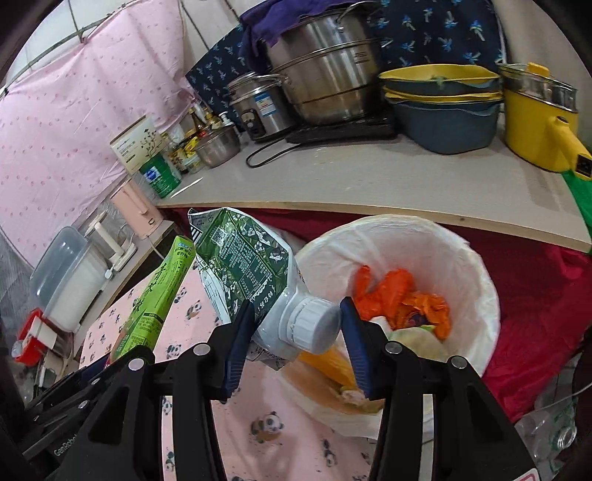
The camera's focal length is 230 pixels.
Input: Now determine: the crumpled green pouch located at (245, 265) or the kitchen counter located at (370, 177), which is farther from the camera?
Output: kitchen counter
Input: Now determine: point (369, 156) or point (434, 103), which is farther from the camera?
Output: point (369, 156)
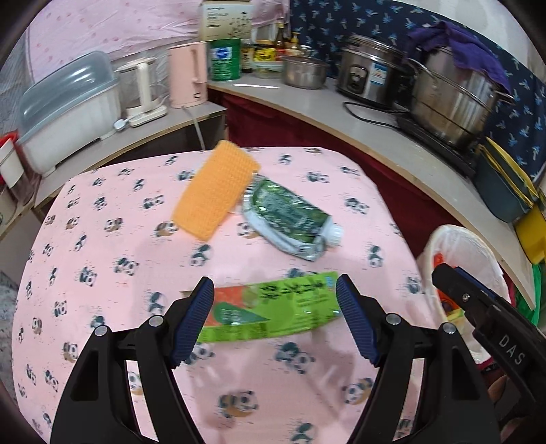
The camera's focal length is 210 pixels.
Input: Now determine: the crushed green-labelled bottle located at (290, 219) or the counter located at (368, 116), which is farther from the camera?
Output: counter
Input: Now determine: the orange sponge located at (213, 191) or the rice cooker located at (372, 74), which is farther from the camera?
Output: rice cooker
